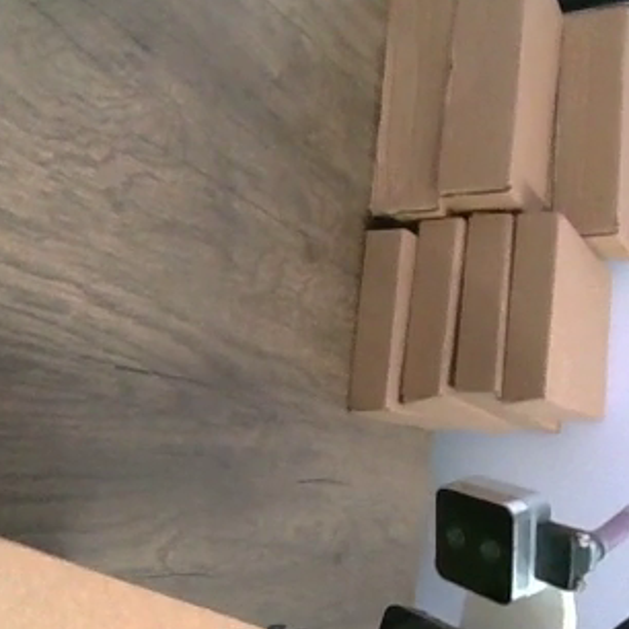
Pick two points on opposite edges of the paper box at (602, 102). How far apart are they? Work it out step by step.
Actual size ~ 18.7 cm
Edges: (595, 247), (607, 8)
Size in pixels = sqrt((607 - 595)**2 + (247 - 8)**2) = 239 px
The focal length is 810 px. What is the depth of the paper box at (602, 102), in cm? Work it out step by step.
Depth = focal length * actual size / size in pixels = 810 * 18.7 / 239 = 63.4 cm
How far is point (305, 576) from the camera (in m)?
0.553
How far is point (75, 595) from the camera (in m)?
0.184
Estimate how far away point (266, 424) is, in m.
0.499
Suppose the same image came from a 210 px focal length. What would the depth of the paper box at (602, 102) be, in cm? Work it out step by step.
Depth = focal length * actual size / size in pixels = 210 * 18.7 / 239 = 16.4 cm
